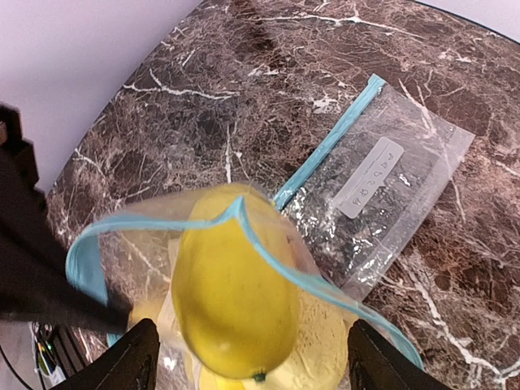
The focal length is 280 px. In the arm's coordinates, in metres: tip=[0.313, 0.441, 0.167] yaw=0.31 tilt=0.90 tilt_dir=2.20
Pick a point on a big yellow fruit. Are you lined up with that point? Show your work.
Big yellow fruit: pixel (236, 306)
Where the gripper would land if lowered vertically: (253, 336)
Offset right in the picture ≈ -0.005 m
Offset up in the picture ≈ 0.012 m
Picture right, in the arm's axes = (cos(yaw), sin(yaw)) = (cos(0.31), sin(0.31)) = (0.952, 0.305)
Picture up, in the arm's axes = (-sin(yaw), cos(yaw)) = (-0.305, 0.952)
Move = offset right · picture right + offset up · picture up = -0.005 · (0.952, 0.305) + 0.012 · (-0.305, 0.952) = (-0.008, 0.010) m
Target = tip + move = (0.313, 0.441) + (-0.008, 0.010) = (0.305, 0.451) m
Length of the move = √((-0.008)² + 0.010²) = 0.013 m
Lined up (within 0.02 m)? 0.013 < 0.02, so yes
